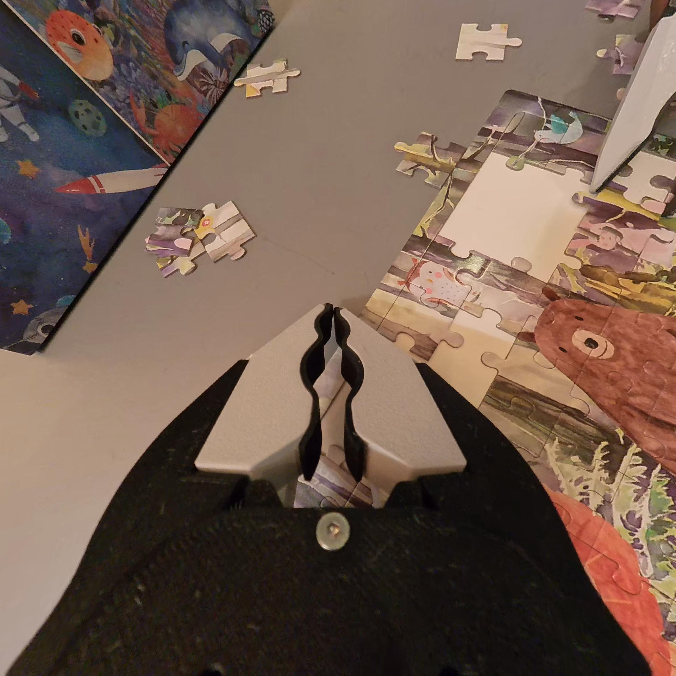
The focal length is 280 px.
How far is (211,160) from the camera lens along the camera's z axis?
201mm

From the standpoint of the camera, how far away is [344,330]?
12.1 cm

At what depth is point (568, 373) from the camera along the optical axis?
13.8 centimetres

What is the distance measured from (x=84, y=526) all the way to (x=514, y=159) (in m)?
0.32

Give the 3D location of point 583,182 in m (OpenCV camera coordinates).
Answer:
(0.140, -0.089, 0.162)

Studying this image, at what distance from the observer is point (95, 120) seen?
0.16 meters

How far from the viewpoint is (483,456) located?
67mm

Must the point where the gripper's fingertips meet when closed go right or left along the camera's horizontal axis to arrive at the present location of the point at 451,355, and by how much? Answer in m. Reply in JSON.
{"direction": "right", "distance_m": 0.059}

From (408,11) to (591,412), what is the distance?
11.84 inches

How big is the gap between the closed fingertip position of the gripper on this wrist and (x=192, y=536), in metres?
0.12

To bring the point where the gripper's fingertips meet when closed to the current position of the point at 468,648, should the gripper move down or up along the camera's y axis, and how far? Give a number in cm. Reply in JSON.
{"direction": "down", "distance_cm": 5.6}

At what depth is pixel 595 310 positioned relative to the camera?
0.471 feet

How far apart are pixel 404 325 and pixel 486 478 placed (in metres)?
0.10

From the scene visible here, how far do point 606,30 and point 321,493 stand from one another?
0.34m

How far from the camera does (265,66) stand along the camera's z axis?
0.22 m

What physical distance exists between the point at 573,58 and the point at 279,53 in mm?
206

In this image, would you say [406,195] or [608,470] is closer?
[608,470]

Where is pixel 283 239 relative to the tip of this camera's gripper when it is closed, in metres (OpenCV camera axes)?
(-0.034, -0.047, 0.025)

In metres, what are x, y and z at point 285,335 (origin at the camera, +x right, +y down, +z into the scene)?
(-0.021, -0.001, 0.110)

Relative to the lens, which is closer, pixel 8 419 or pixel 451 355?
pixel 451 355

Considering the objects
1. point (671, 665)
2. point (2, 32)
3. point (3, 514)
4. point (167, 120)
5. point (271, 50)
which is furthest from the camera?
point (271, 50)

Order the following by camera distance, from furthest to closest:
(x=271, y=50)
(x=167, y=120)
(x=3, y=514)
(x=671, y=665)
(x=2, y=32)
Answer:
(x=271, y=50) → (x=167, y=120) → (x=3, y=514) → (x=2, y=32) → (x=671, y=665)

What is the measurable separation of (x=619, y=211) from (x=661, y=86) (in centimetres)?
5.3

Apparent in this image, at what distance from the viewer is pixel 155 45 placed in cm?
17.3

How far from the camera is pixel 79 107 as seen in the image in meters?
0.16

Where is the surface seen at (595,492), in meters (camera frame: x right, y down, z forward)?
(0.113, 0.068, 0.124)

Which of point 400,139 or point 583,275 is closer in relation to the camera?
point 583,275
